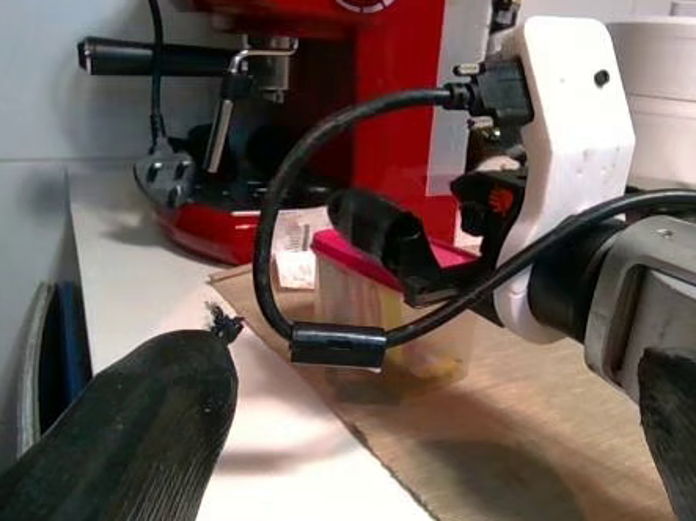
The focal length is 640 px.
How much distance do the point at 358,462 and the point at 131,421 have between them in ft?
0.64

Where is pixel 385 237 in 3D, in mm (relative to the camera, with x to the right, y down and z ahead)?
(14, -8, 238)

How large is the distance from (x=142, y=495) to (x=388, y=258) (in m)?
0.18

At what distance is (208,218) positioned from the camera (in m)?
0.48

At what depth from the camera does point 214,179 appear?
1.791ft

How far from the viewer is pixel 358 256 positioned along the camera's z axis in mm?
313

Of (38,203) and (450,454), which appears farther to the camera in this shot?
(38,203)

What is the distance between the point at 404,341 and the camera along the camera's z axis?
21.0 cm

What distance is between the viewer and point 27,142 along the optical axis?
0.59 metres

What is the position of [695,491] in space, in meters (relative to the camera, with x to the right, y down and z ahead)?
(0.047, 0.031, 0.081)

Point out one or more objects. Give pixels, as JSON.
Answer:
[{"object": "box", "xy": [384, 280]}]

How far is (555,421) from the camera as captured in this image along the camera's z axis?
0.28 metres

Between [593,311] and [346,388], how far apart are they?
0.14 metres

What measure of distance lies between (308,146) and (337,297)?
13.5cm

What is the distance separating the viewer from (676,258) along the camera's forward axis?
18.1cm

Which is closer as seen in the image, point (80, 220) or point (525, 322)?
point (525, 322)

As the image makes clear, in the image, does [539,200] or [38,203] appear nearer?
[539,200]

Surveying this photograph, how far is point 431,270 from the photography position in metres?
0.24
